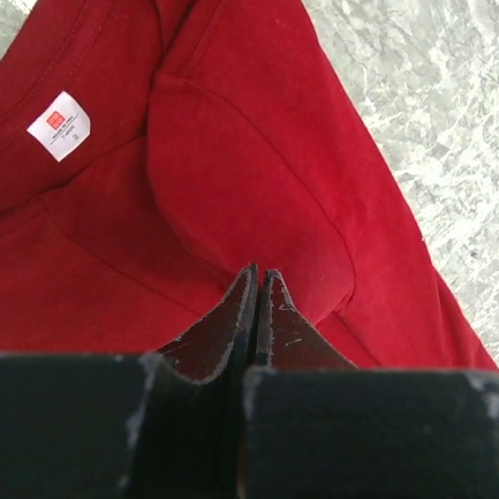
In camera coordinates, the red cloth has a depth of 25.1 centimeters.
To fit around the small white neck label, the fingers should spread 2.6 centimeters.
